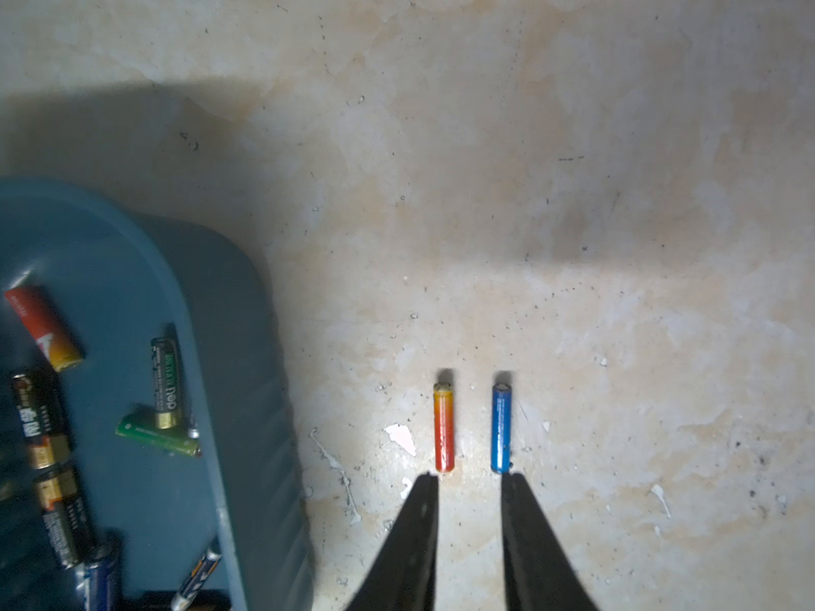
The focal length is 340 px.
Please estimate the fingertips' distance from the green battery near x=133, y=427. In mm, please. Answer: 184
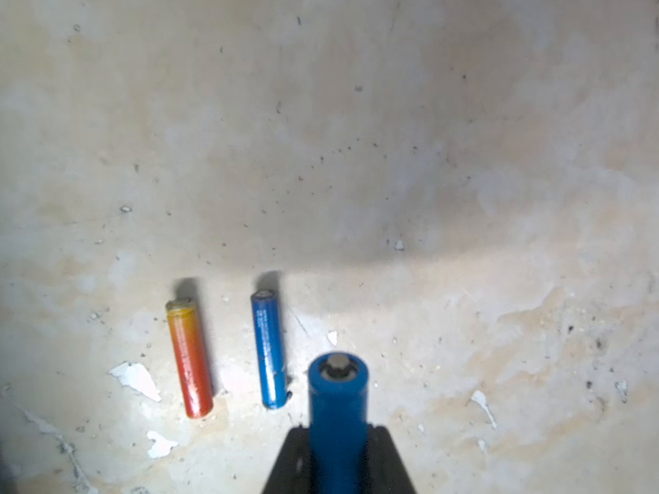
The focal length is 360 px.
Please estimate the fingertips' distance from the blue battery near x=262, y=300. In mm, please. Answer: 52
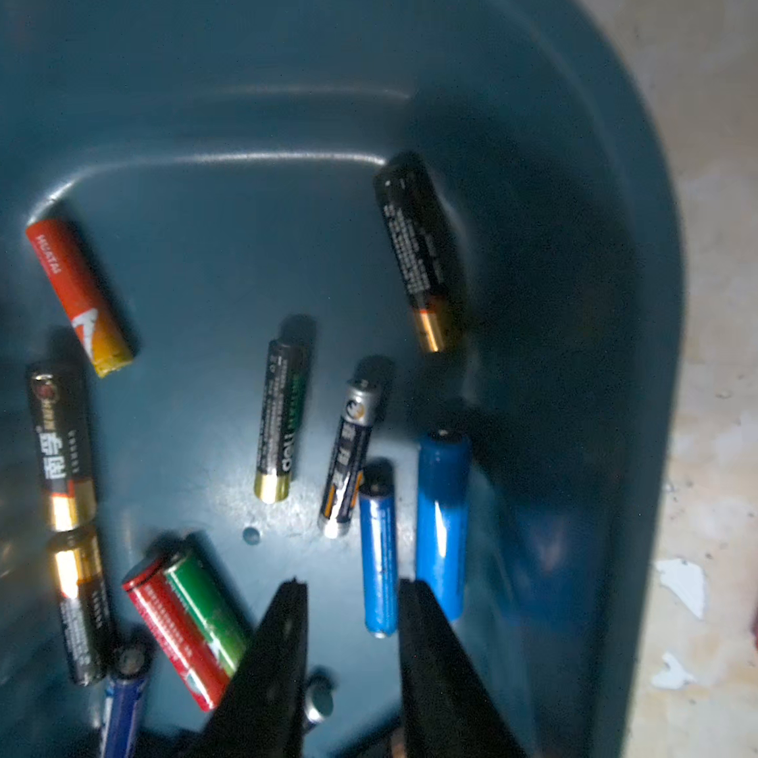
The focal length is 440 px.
Please estimate the fingertips' distance from the orange battery near x=50, y=235. In mm, please. Answer: 112
